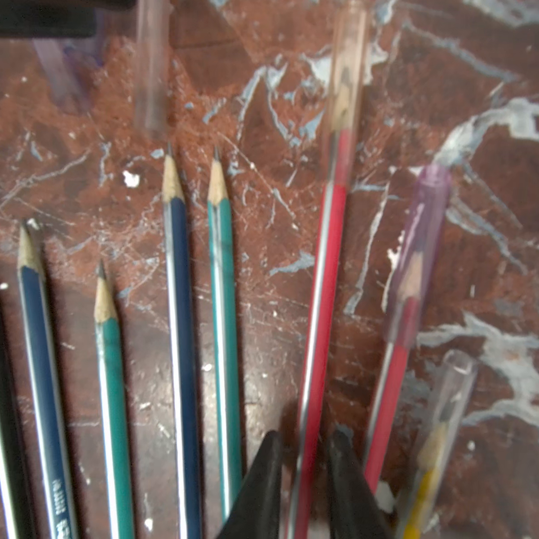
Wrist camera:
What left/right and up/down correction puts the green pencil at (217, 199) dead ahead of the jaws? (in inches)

left: 1.1 / up: 2.5

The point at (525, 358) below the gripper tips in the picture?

no

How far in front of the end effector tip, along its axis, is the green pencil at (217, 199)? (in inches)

1.3

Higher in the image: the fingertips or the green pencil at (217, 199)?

the green pencil at (217, 199)

